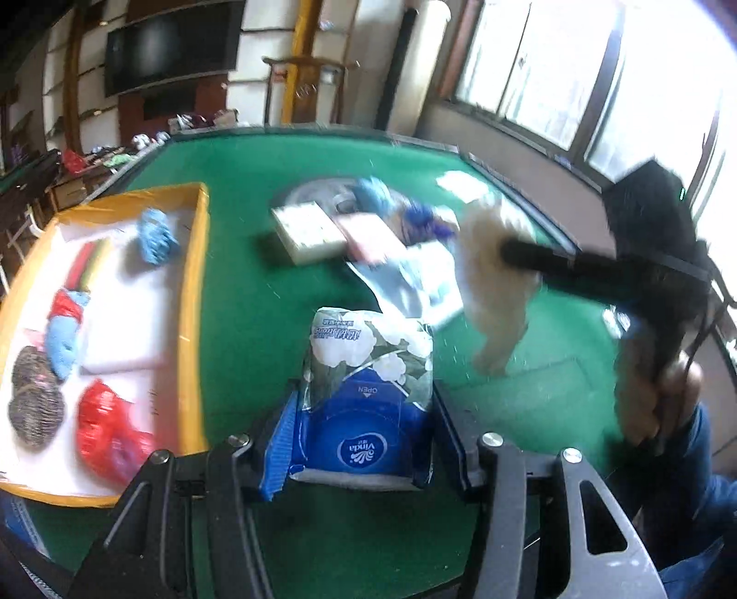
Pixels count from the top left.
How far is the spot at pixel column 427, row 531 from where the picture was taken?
13.1 cm
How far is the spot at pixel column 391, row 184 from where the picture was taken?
44.6 cm
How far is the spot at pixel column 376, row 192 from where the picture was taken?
31.6 cm
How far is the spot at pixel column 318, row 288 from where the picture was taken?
24.8 cm
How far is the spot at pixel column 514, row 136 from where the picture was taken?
117.1 cm
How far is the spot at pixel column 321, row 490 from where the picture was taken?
13.9 cm
